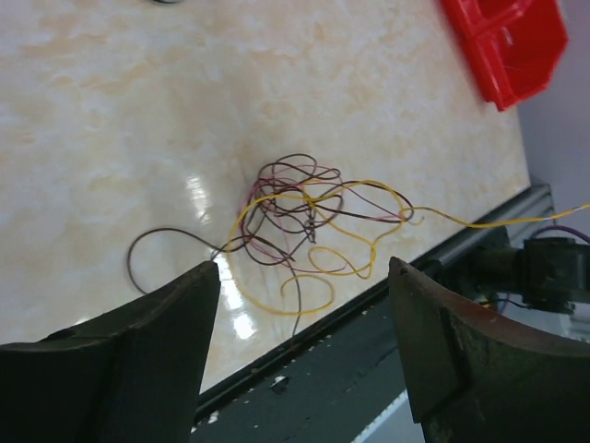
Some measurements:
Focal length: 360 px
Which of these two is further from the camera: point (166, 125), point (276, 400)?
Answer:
point (276, 400)
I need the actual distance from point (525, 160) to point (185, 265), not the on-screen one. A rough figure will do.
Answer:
0.70 m
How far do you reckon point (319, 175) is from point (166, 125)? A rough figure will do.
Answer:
0.15 m
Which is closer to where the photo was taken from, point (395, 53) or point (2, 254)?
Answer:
point (2, 254)
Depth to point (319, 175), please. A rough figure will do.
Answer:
0.36 m
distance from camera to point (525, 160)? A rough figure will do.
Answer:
0.71 m
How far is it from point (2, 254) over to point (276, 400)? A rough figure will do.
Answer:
0.24 m
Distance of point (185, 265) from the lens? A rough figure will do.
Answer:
0.28 m
